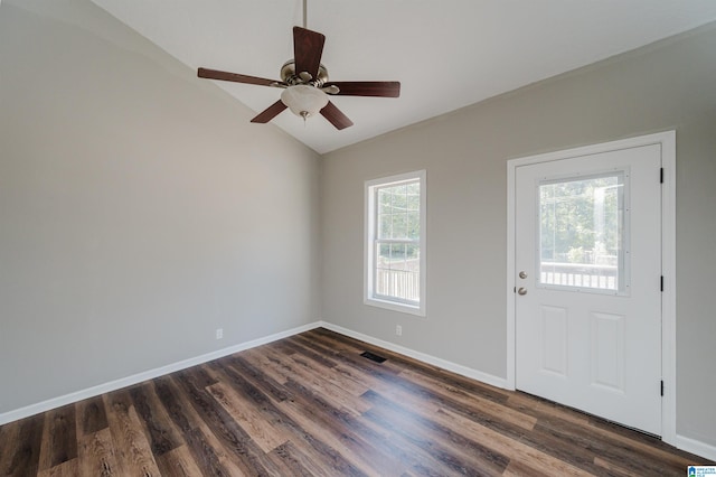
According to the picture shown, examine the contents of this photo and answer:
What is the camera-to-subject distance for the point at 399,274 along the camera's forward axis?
3664 mm

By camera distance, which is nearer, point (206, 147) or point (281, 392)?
point (281, 392)

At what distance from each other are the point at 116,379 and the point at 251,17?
11.5ft

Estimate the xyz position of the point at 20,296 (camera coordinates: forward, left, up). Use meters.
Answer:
(2.26, 2.74, -0.47)

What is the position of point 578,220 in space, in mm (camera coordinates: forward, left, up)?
(2268, -1804, 151)

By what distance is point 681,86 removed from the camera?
1885mm

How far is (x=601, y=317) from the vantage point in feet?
7.16

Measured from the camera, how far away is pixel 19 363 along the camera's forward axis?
2.24 meters

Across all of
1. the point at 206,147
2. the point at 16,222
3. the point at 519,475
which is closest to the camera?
the point at 519,475

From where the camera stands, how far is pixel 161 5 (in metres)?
2.39

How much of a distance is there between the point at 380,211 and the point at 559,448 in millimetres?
2929

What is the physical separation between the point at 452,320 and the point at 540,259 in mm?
1064

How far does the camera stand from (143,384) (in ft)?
8.96

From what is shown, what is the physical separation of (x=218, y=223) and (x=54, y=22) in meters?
2.13

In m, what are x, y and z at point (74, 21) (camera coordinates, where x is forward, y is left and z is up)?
(2.45, 2.50, 1.91)

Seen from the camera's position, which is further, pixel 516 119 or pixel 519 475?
pixel 516 119

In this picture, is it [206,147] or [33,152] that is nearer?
[33,152]

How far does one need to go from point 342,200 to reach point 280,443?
119 inches

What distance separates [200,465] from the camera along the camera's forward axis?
175 centimetres

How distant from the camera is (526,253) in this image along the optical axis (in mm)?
2512

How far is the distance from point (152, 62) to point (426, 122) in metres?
2.96

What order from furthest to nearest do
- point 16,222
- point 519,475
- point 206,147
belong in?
point 206,147 > point 16,222 > point 519,475

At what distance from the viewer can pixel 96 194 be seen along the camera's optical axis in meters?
2.58
